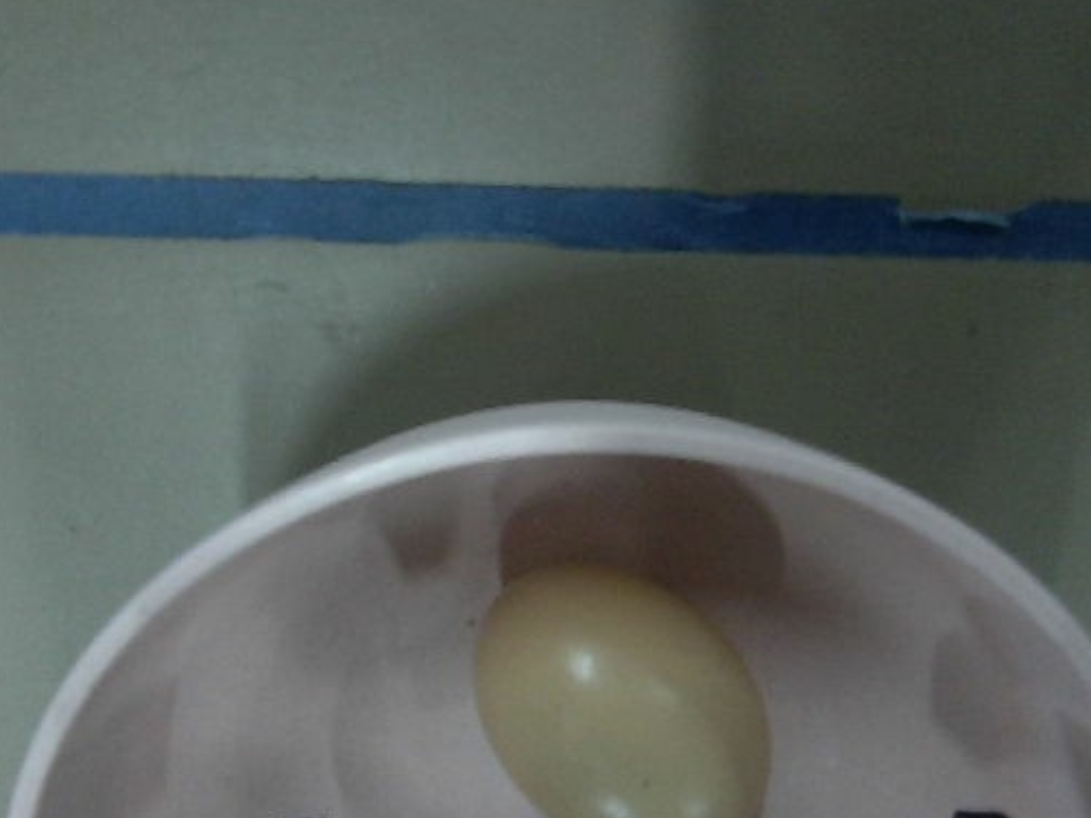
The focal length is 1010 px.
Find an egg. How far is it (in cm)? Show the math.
Position in the image: (622, 712)
Edge pixels: (489, 614), (758, 815)
Span in the image = √((758 - 489)² + (815 - 614)²) = 336 px
Physical span ≈ 5.5 cm
Distance from the camera = focal length × physical span / span in the image = 1010 × 5.5 / 336 = 16.5 cm
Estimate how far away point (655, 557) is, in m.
0.18
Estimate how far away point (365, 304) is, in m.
0.17
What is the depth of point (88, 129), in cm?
16.1
